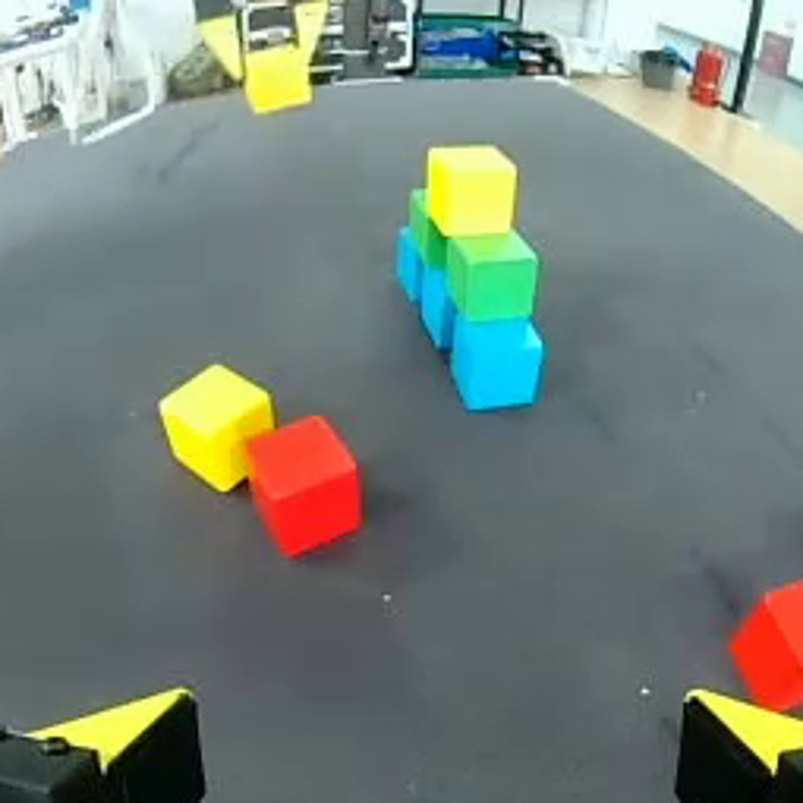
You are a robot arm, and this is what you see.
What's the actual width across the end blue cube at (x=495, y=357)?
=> 1.4 in.
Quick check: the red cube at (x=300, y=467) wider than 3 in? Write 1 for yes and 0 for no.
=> 0
